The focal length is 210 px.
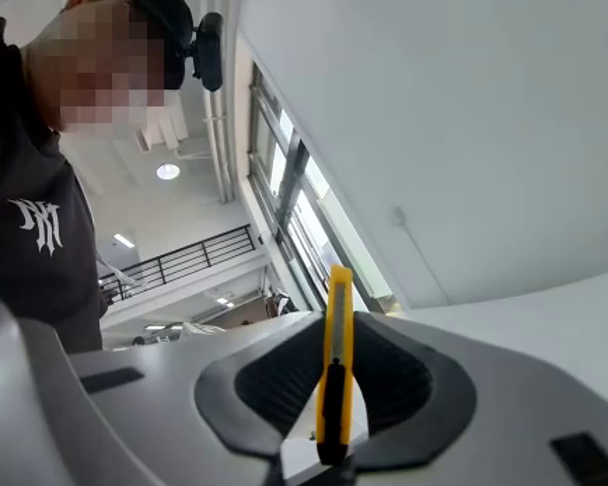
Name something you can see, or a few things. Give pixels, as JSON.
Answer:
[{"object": "yellow utility knife", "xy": [334, 362]}]

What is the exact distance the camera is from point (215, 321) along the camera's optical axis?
772.0 centimetres

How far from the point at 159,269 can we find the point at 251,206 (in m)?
3.13

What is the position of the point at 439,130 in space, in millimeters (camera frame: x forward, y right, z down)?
(624, 512, -418)

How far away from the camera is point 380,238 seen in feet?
4.05

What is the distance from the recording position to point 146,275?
17.269ft

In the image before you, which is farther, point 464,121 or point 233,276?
point 233,276

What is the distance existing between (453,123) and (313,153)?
105.8cm

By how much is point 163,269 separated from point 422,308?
20.403 feet

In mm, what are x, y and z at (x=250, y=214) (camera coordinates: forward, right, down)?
(5341, -1386, -690)

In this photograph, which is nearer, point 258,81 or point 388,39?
point 388,39

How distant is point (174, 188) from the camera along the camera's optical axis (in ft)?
18.52

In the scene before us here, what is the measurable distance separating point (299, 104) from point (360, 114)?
0.73 meters

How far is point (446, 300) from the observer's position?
929mm

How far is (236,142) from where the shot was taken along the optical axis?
4.00 m

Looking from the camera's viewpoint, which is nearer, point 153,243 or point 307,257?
point 307,257

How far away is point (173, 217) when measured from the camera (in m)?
5.61

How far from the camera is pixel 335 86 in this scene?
3.305 ft
